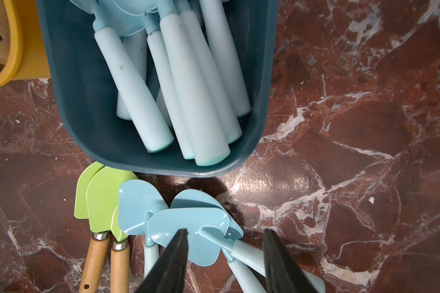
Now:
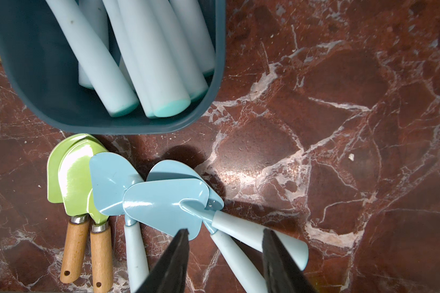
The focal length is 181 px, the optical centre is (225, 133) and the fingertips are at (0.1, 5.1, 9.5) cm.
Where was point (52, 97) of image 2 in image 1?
[95, 131]
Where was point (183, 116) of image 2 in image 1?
[220, 162]
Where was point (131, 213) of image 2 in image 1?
[153, 236]
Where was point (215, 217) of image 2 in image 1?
[234, 246]
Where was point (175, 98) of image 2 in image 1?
[218, 153]
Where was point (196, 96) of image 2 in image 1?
[231, 141]
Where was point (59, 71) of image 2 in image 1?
[100, 104]
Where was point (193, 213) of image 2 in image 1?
[213, 240]
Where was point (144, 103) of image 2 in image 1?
[184, 148]
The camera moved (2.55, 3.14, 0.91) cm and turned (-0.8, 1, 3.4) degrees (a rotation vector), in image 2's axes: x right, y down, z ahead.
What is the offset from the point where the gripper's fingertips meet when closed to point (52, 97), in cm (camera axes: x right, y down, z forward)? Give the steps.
In image 1: (95, 131)
Lens distortion: small
Corrected for the turn = (95, 131) rotated by (0.8, -1, -3.4) degrees = (90, 136)
Parallax in y = 136 − 97 = 39 px
Pixels from centre = 136 − 133 = 3 px
Depth = (focal length × move down − pixels from centre × move ahead) / parallax = (181 × 3.14 − 3 × 0.91) / 39 = (568.34 − 2.73) / 39 = 565.61 / 39 = 14.5 cm
Right of the camera ≈ -13.9 cm
Down from the camera ≈ -2.7 cm
From the fingertips = (right, down, depth) − fingertips = (-13.9, -2.7, 14.5) − (0.1, 5.1, 9.5) = (-14.0, -7.8, 5.0) cm
Between the fingers? no
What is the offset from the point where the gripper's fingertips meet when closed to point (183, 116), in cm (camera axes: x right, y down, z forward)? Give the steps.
In image 1: (220, 162)
Lens distortion: small
Corrected for the turn = (220, 162) rotated by (0.8, -1, -3.4) degrees = (219, 160)
Parallax in y = 160 − 116 = 44 px
Pixels from centre = 160 − 133 = 27 px
Depth = (focal length × move down − pixels from centre × move ahead) / parallax = (181 × 3.14 − 27 × 0.91) / 44 = (568.34 − 24.57) / 44 = 543.77 / 44 = 12.4 cm
Right of the camera = (x − centre x) × depth / focal length = (183 − 225) × 12.4 / 181 = -2.9 cm
Down from the camera = (y − centre y) × depth / focal length = (116 − 133) × 12.4 / 181 = -1.2 cm
From the fingertips = (right, down, depth) − fingertips = (-2.9, -1.2, 12.4) − (0.1, 5.1, 9.5) = (-3.0, -6.3, 2.9) cm
Between the fingers? no
